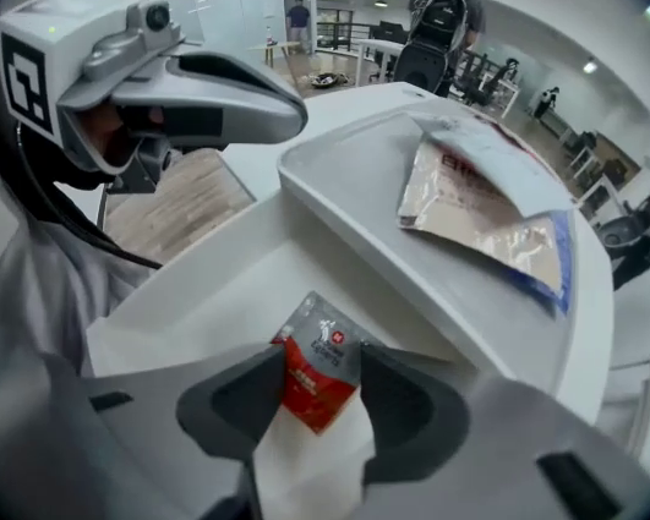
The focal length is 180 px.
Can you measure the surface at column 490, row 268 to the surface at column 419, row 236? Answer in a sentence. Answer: The surface at column 490, row 268 and the surface at column 419, row 236 are 0.038 metres apart.
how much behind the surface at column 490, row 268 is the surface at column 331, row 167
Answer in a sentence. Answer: Relative to the surface at column 490, row 268, the surface at column 331, row 167 is further back by 0.027 metres.
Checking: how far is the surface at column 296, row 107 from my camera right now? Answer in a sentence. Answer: The range from the camera to the surface at column 296, row 107 is 0.084 metres.
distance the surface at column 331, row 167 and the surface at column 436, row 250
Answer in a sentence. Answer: Going straight from the surface at column 331, row 167 to the surface at column 436, row 250 covers 0.069 metres.
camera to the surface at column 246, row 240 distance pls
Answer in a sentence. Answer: Seen from the camera, the surface at column 246, row 240 lies at a depth of 0.111 metres.
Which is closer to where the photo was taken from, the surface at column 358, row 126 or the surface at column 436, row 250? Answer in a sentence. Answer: Of the two, the surface at column 358, row 126 and the surface at column 436, row 250, the one nearest the camera is the surface at column 436, row 250.
